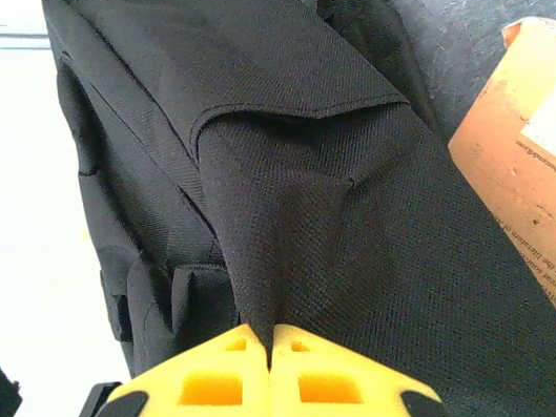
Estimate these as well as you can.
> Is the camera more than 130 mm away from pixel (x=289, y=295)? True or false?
False.
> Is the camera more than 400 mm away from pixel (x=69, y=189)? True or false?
True.
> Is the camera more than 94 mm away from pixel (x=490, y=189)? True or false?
True.
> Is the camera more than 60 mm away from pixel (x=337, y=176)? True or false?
True.
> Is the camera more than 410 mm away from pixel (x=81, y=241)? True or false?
True.
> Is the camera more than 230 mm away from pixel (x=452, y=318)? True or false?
False.
